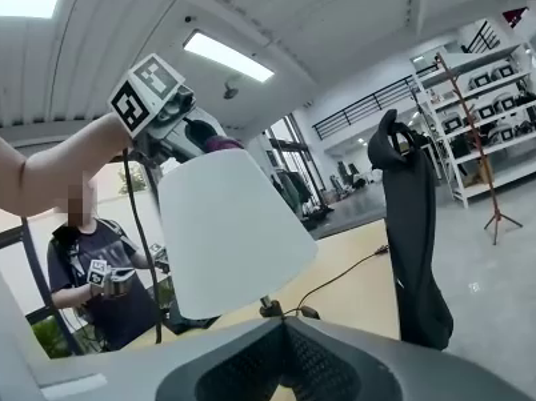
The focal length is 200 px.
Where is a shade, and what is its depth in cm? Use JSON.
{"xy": [220, 233], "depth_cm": 19.3}
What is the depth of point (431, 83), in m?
2.07
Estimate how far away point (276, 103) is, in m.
3.52
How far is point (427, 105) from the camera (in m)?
2.35
